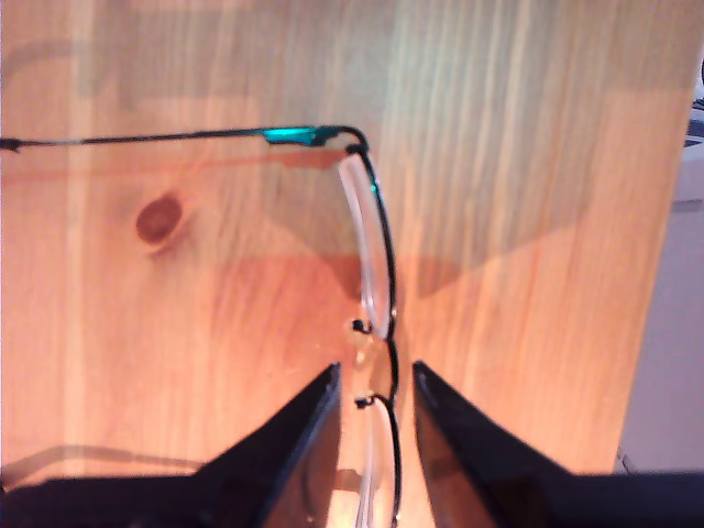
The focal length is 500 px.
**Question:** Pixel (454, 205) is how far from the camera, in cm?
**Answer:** Approximately 15.1 centimetres

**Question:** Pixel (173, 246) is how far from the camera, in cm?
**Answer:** Approximately 15.8 centimetres

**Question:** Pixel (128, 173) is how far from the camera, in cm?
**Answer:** Approximately 15.5 centimetres

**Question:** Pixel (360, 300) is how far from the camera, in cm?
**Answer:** Approximately 15.8 centimetres

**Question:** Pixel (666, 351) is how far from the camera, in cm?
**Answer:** Approximately 15.5 centimetres

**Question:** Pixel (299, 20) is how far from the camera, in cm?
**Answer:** Approximately 14.4 centimetres

